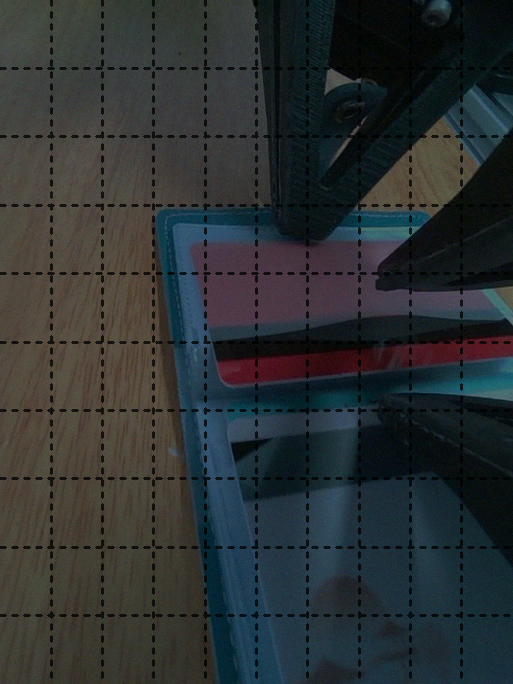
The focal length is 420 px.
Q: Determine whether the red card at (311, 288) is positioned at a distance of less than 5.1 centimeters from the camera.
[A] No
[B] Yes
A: A
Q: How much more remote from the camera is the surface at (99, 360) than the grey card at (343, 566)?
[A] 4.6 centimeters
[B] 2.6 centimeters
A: B
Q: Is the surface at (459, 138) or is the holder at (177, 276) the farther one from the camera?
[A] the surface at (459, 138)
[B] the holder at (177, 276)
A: A
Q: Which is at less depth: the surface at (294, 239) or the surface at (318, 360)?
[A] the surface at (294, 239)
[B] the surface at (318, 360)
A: B
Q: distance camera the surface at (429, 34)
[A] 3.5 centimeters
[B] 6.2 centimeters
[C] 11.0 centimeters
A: C
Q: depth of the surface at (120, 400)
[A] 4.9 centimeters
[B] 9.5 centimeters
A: B
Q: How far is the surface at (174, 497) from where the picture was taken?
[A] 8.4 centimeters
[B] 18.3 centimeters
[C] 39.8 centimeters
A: A
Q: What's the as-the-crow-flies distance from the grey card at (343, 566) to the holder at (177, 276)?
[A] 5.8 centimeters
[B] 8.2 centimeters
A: B
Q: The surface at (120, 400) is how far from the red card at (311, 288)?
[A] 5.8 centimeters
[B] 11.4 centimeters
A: A
